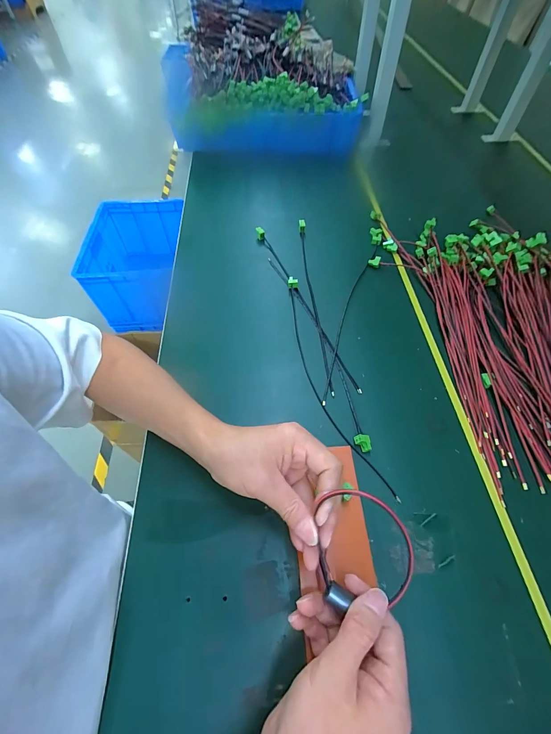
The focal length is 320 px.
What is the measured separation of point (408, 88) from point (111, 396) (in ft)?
3.92

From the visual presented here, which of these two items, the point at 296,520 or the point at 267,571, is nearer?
the point at 296,520

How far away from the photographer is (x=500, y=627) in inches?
11.33

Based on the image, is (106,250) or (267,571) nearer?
(267,571)

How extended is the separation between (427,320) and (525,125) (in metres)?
0.70

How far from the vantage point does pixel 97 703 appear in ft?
0.80

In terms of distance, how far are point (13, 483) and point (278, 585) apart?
242 mm

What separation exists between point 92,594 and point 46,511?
0.294ft

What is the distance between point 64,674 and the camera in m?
0.21

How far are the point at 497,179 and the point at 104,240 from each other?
1305 millimetres

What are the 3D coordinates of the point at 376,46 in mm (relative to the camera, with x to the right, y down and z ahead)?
(242, -763, 753)

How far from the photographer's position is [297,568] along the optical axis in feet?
1.02

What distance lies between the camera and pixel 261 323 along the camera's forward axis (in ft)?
2.11

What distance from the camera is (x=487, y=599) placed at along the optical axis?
0.980 ft

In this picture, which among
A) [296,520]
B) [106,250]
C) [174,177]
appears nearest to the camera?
[296,520]

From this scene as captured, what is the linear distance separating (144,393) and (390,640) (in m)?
0.30

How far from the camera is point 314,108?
2.288ft

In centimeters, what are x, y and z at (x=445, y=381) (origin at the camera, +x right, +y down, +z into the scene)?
(22.7, 1.9, 42.2)

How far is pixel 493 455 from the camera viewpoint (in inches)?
14.61

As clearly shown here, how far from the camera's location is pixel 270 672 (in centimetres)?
26.6

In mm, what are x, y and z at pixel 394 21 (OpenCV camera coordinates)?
(233, -679, 620)

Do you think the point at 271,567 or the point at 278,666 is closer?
the point at 278,666

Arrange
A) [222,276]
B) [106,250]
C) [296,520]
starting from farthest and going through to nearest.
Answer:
[106,250] → [222,276] → [296,520]
